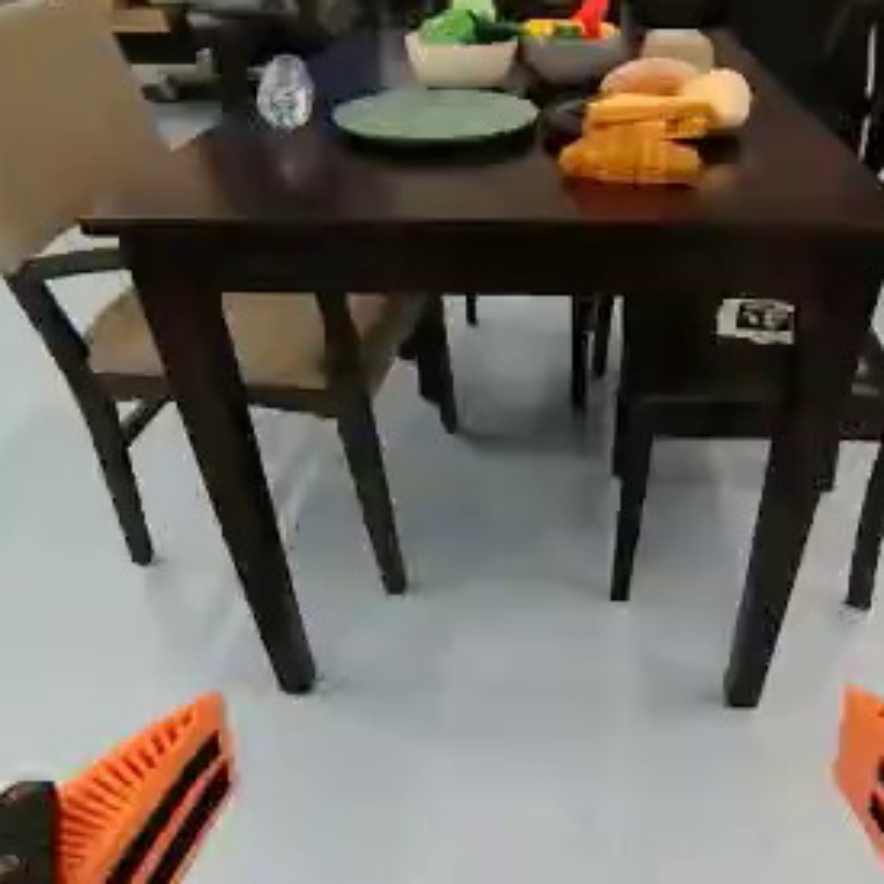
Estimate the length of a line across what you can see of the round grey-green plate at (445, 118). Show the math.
Actual span ≈ 23.6 cm
Opposite edges: (335, 118), (535, 118)
Span in pixels = 535 - 335 = 200 px
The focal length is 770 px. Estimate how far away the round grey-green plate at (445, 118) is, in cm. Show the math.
Distance = focal length · actual span / span in pixels = 770 · 23.6 / 200 = 90.9 cm
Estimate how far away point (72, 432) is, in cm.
170.8
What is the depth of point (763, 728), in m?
1.102
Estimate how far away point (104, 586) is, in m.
1.324
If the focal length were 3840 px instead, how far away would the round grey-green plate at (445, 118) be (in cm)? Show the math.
Distance = focal length · actual span / span in pixels = 3840 · 23.6 / 200 = 453.1 cm
